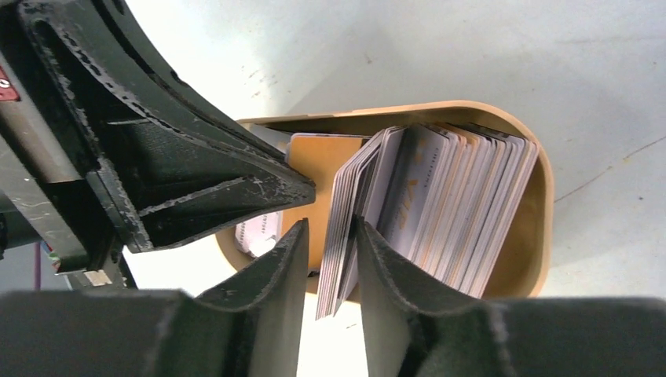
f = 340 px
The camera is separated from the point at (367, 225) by 13.3 centimeters.
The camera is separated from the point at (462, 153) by 13.3 centimeters.
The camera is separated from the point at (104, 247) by 13.2 centimeters.
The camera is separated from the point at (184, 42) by 26.5 centimeters.
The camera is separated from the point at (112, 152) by 11.9 centimeters.
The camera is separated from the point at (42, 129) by 9.5 centimeters.
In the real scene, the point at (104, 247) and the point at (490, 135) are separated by 15.7 centimeters, point to point.
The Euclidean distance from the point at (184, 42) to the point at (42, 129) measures 20.0 centimeters.
